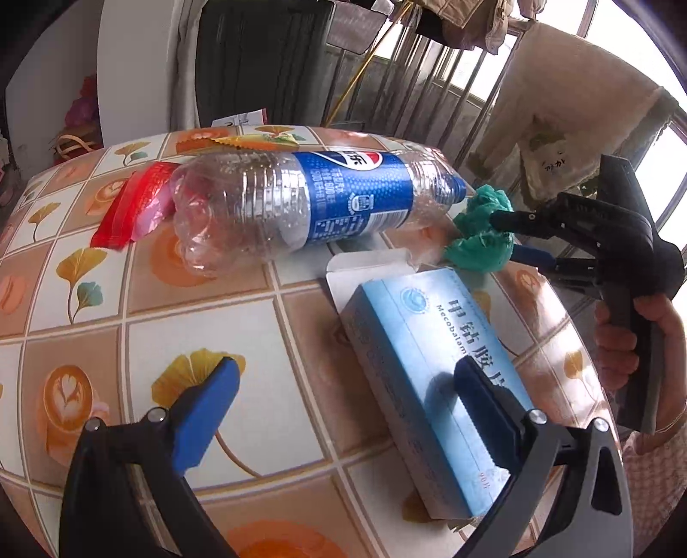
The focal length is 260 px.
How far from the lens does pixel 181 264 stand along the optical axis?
0.460 feet

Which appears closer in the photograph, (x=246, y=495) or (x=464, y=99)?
(x=246, y=495)

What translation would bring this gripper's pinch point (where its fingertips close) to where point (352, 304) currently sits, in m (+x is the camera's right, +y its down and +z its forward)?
(0.005, -0.027, 0.004)

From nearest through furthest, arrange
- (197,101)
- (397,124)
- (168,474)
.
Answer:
(168,474)
(197,101)
(397,124)

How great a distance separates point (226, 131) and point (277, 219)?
0.243 meters

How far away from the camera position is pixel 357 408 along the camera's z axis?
0.118m

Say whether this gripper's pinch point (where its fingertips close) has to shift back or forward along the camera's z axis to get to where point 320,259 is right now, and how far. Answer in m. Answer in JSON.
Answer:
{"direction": "forward", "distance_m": 0.040}

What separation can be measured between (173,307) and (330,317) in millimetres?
89

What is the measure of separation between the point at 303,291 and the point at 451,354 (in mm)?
88

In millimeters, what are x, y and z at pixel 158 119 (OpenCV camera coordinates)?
(-623, -569, 582)

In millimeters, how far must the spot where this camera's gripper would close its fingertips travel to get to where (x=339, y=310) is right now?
29

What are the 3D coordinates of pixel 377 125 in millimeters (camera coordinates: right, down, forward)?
(211, -1023, 1419)

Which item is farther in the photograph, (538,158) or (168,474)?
(538,158)

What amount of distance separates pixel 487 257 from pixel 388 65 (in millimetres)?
1584

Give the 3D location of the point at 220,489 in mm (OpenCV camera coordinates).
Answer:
(-52, 85, 78)

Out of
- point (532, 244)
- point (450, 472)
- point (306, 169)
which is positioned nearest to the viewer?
point (450, 472)

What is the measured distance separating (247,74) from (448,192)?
0.870 m

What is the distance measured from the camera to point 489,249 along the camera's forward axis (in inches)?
6.98

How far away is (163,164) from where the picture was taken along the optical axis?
0.530 feet

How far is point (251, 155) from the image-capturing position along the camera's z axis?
114mm

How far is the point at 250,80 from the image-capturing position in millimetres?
641

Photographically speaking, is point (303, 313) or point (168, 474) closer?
point (168, 474)

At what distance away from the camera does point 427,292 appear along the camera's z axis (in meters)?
0.134

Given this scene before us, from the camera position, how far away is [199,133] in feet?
0.812

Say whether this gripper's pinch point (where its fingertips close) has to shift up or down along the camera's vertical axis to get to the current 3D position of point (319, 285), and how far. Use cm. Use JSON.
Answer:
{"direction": "up", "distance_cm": 3.6}

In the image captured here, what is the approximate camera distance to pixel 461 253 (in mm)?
193

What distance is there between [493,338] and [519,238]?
784 mm
